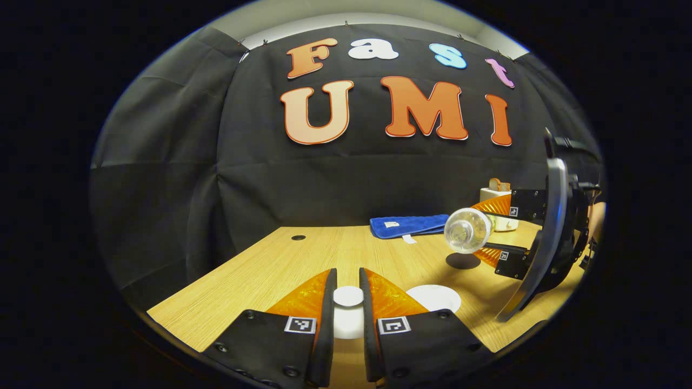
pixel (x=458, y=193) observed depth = 61.8 cm.
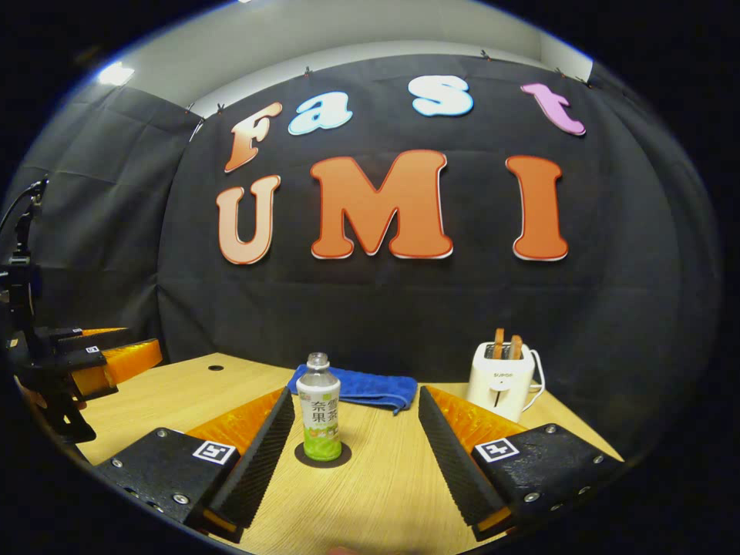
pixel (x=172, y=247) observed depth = 77.5 cm.
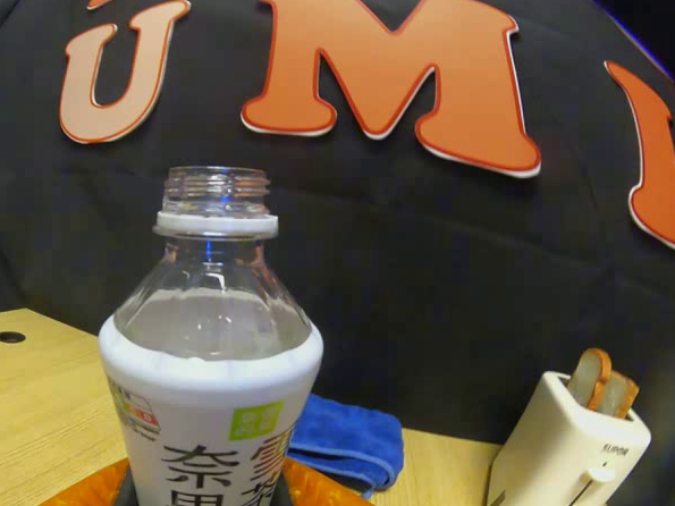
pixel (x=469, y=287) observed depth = 38.8 cm.
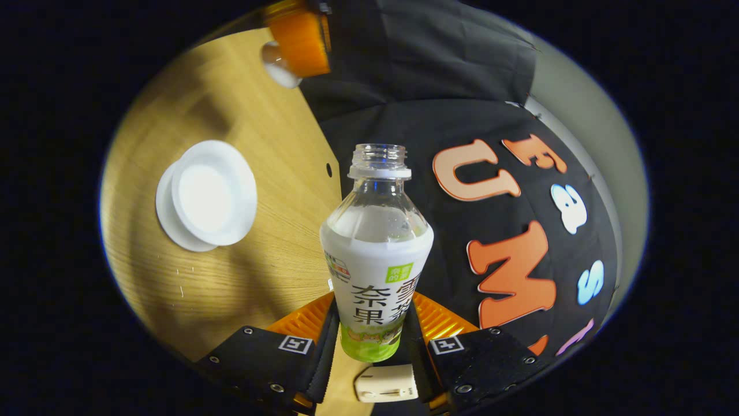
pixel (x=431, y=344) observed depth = 6.4 cm.
